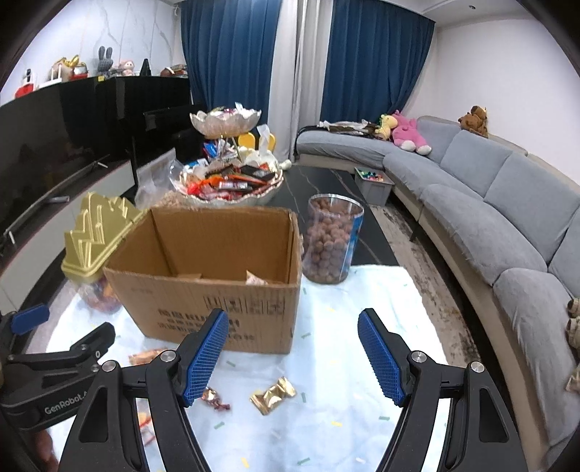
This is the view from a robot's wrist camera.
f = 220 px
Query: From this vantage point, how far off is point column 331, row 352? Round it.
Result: approx. 30 centimeters
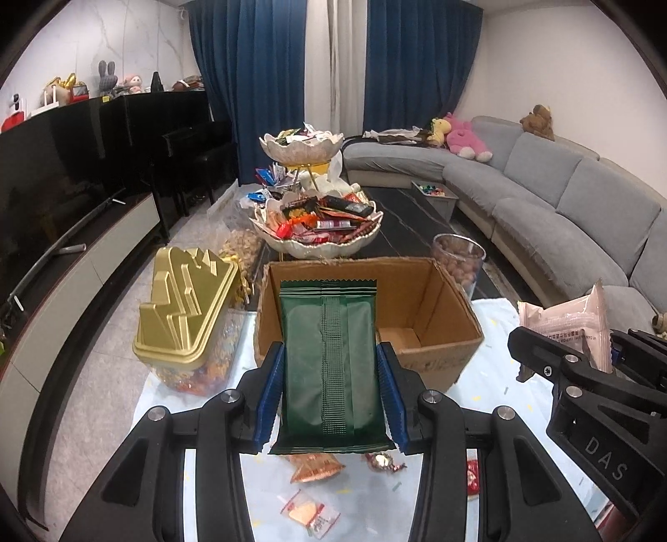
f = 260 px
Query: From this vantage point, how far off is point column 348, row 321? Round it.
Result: approx. 13 centimeters
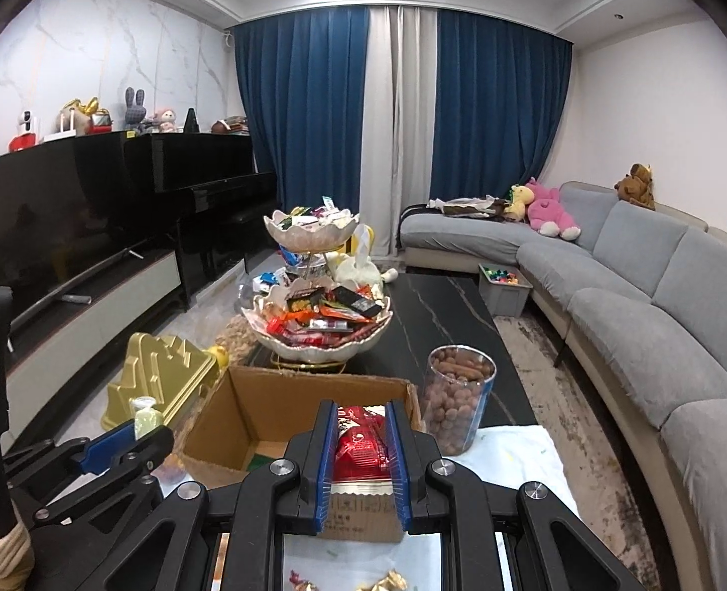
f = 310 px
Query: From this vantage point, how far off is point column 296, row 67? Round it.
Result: approx. 211 centimeters
